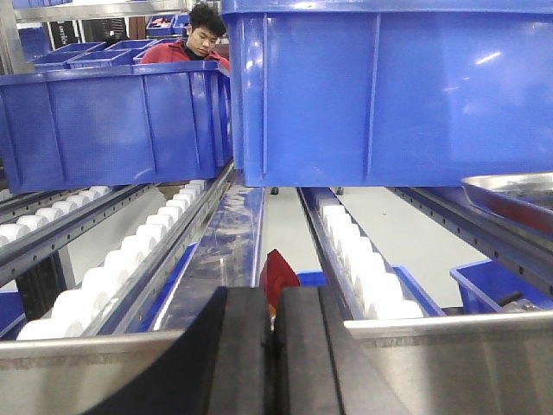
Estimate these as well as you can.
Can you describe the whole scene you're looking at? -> I'm looking along metal rails lined with white rollers, with big blue plastic containers standing across the far end. A person in a red top is leaning over behind them on the left, and the dark fingers of my gripper show at the bottom.
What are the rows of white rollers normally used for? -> Letting bins or boxes slide along easily
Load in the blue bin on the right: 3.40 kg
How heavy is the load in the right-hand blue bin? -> The load in the right-hand blue bin is 3.40 kg.
So how far away from us is point (522, 160) in this picture (inches)? Number only. -> 17
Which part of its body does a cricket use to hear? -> A cricket hears with ears on its front legs.
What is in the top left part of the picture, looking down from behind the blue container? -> A person with dark hair
Estimate depth: point (426, 151). (Unit: inches) Number only. -> 17
Seen from the camera, which is farther off, point (241, 257) or the roller track located at (165, 234)? -> roller track located at (165, 234)
